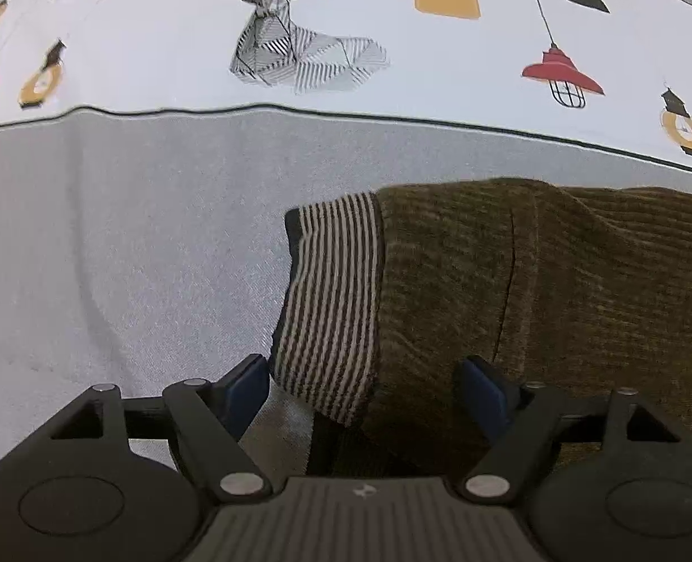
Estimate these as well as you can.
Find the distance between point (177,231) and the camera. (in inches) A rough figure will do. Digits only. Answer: 10
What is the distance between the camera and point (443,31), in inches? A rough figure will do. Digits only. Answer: 12
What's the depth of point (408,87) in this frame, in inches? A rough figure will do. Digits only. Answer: 11
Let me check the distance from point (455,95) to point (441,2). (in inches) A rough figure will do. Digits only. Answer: 5
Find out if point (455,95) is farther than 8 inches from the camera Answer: yes
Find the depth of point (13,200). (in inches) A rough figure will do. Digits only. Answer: 10
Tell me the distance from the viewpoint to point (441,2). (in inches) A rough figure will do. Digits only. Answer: 12
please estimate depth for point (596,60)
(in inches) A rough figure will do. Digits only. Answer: 11
